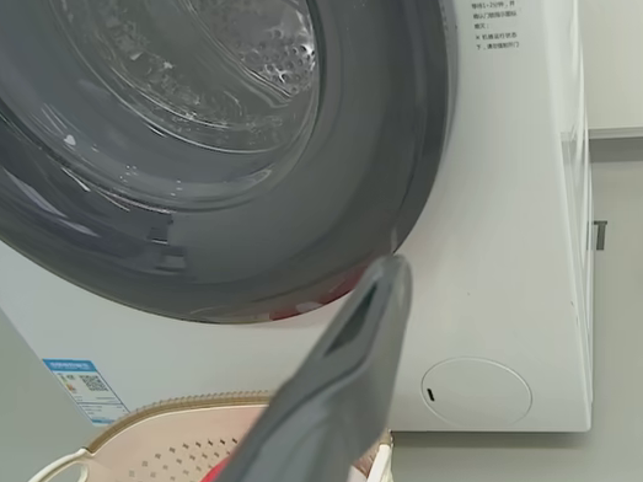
distance camera to the surface at (114, 245) (mm)	568
estimated depth of the surface at (451, 228) (mm)	477
depth to the surface at (82, 166) (mm)	589
